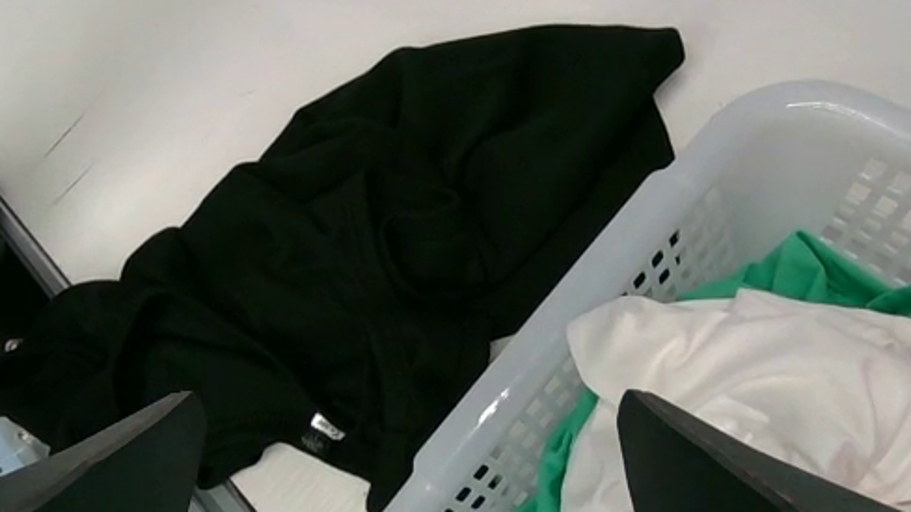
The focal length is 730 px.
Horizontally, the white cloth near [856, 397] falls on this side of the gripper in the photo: right
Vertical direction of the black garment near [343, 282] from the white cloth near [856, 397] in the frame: up
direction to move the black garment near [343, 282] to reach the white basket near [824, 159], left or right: right
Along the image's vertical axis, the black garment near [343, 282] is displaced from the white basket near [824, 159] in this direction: down.
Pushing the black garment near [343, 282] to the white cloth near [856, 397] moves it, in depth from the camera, closer
